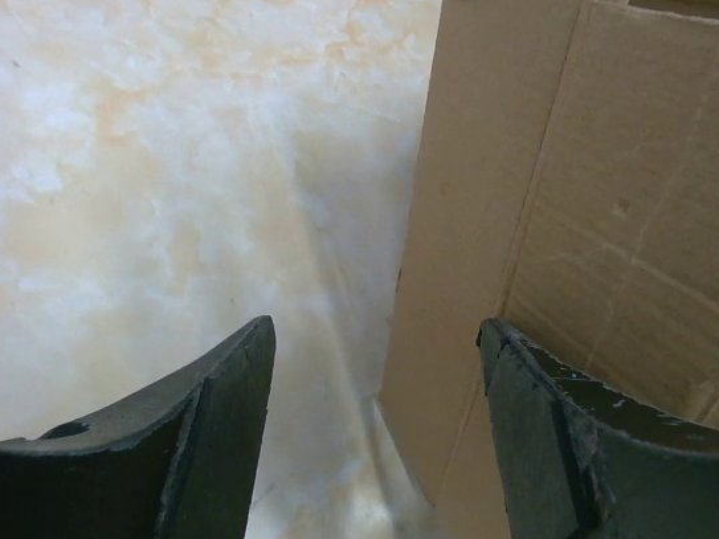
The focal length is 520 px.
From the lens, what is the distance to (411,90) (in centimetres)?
35.2

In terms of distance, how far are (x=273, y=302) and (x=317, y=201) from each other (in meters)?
0.065

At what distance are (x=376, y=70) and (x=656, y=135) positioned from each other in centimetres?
27.5

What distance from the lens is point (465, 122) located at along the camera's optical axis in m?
0.147

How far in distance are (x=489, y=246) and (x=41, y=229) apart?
0.195 m

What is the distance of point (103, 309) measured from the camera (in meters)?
0.226

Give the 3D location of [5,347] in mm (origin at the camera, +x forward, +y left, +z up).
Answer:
(207, 139, -31)

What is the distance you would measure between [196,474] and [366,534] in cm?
16.1

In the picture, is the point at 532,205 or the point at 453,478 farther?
the point at 453,478

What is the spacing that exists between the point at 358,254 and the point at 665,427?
21.6cm

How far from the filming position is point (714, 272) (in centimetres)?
9.5

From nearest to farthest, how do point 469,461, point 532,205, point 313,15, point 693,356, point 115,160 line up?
point 693,356 → point 532,205 → point 469,461 → point 115,160 → point 313,15

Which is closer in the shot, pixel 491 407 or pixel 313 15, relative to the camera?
pixel 491 407

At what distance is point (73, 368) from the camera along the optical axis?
21.3 cm

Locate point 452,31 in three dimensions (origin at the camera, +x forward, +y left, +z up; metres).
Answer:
(0.144, -0.026, 0.067)

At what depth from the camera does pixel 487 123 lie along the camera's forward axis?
13.9cm

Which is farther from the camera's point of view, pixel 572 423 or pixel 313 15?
pixel 313 15

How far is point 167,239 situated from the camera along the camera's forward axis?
0.249 meters

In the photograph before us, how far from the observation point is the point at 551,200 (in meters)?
0.125

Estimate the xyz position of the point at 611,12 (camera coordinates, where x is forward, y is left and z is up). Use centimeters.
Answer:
(10.3, -5.2, 5.3)

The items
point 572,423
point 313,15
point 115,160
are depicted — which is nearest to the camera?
point 572,423

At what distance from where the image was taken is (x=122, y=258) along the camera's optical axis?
238mm

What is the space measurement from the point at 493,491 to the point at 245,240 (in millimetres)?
165
